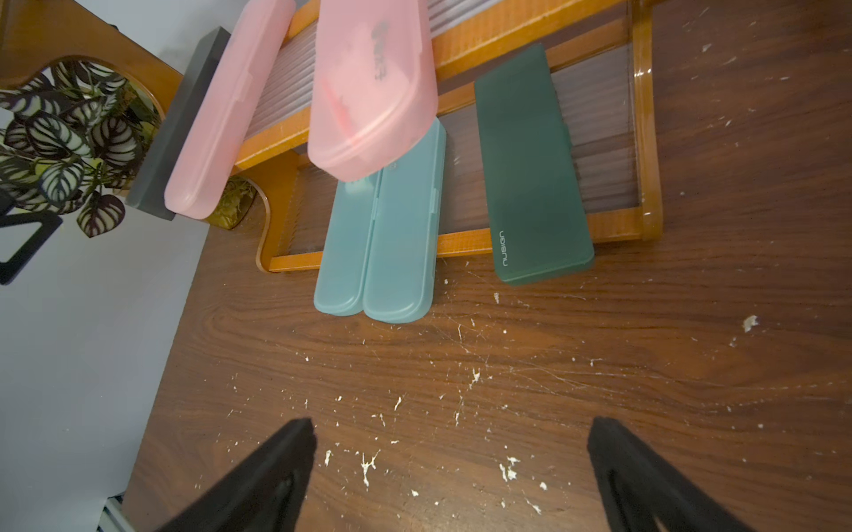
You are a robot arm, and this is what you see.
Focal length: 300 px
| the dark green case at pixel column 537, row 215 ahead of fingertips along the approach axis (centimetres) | 15.3 |
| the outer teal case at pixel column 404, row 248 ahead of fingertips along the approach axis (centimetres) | 20.7 |
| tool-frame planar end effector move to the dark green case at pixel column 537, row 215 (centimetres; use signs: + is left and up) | -7.2, +2.1 |
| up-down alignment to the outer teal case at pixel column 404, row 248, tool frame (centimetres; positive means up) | -2.7 |
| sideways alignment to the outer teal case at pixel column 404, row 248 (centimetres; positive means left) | +3.5 |
